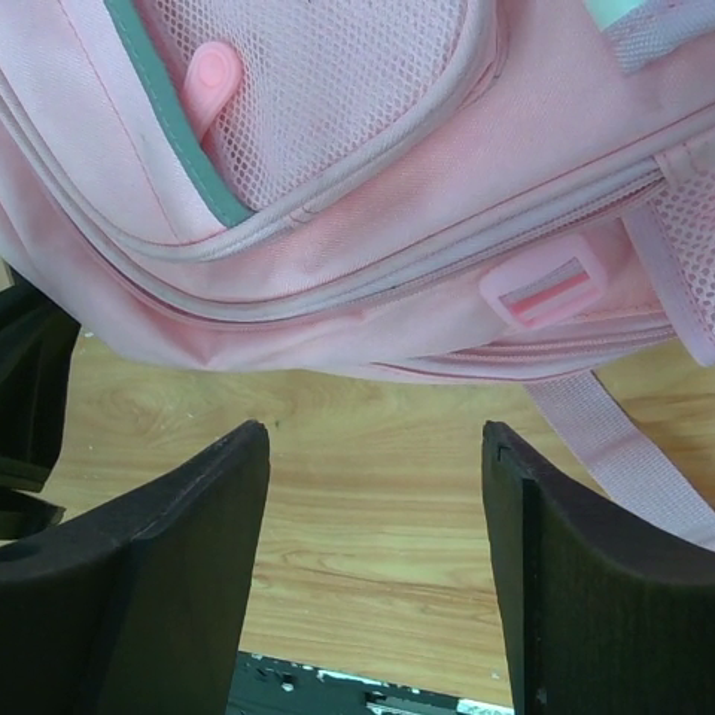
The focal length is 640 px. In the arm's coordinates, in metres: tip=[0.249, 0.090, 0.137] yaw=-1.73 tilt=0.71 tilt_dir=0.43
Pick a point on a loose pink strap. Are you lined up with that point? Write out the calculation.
Loose pink strap: pixel (630, 462)
Going straight down, the gripper lands at: (473, 358)
Error right in the image ≈ 0.048 m
Error up in the image ≈ -0.049 m
Image right, in the arm's axes = (cos(yaw), sin(yaw)) = (cos(-1.73), sin(-1.73)) = (-0.159, -0.987)
Image up, in the arm's axes = (-sin(yaw), cos(yaw)) = (0.987, -0.159)
Move = error right × image right + error up × image up = 0.048 × (-0.159, -0.987) + (-0.049) × (0.987, -0.159) = (-0.056, -0.040) m
New position = tip + move = (0.249, 0.090) + (-0.056, -0.040) = (0.193, 0.050) m
Distance to move = √((-0.056)² + (-0.040)²) = 0.069 m
Lined up (within 0.02 m)? 0.069 ≥ 0.02, so no
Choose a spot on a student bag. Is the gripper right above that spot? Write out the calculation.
Student bag: pixel (399, 194)
Going straight down, the gripper lands at: (473, 358)
Error right in the image ≈ -0.006 m
Error up in the image ≈ 0.054 m
Image right, in the arm's axes = (cos(yaw), sin(yaw)) = (cos(-1.73), sin(-1.73)) = (-0.159, -0.987)
Image up, in the arm's axes = (-sin(yaw), cos(yaw)) = (0.987, -0.159)
Move = error right × image right + error up × image up = -0.006 × (-0.159, -0.987) + 0.054 × (0.987, -0.159) = (0.054, -0.003) m
New position = tip + move = (0.249, 0.090) + (0.054, -0.003) = (0.303, 0.087) m
Distance to move = √(0.054² + (-0.003)²) = 0.054 m
Lined up (within 0.02 m)? 0.054 ≥ 0.02, so no
